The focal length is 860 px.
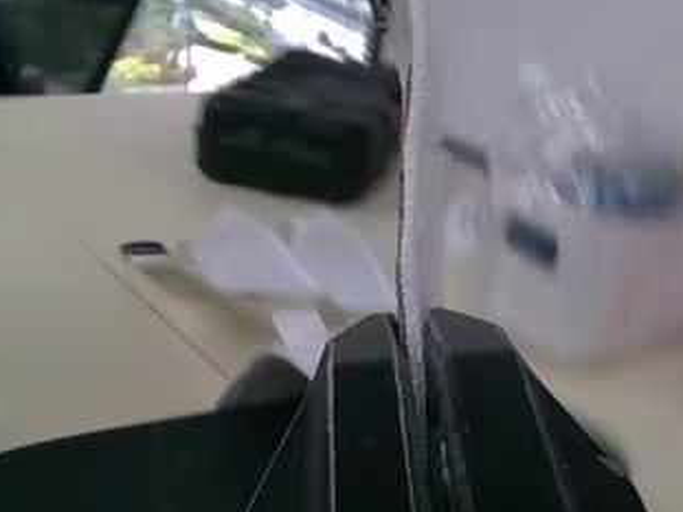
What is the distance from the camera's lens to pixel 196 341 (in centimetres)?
40.9

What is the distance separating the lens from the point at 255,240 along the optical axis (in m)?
0.383

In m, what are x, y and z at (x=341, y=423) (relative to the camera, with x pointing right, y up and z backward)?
(0.000, -0.014, -0.074)

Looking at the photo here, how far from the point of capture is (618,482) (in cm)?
6.7

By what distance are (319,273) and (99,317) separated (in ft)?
0.362

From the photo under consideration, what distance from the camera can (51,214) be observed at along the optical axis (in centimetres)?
50.6

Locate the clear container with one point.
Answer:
(673, 242)

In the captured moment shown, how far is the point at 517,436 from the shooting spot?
70mm

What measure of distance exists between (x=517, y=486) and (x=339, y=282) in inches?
12.89

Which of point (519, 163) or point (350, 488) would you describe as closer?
point (350, 488)

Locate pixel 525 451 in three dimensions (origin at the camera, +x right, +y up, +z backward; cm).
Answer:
(1.5, -1.6, -6.8)

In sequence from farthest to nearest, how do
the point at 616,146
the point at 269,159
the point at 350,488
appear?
the point at 269,159, the point at 616,146, the point at 350,488

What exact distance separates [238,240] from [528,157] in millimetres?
168

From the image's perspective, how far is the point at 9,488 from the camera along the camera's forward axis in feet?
0.884

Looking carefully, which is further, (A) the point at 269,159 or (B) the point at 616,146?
(A) the point at 269,159

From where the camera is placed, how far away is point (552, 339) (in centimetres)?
41.5

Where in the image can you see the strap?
[411,104]

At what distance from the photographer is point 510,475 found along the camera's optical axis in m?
0.066

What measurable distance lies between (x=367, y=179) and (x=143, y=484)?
0.366m
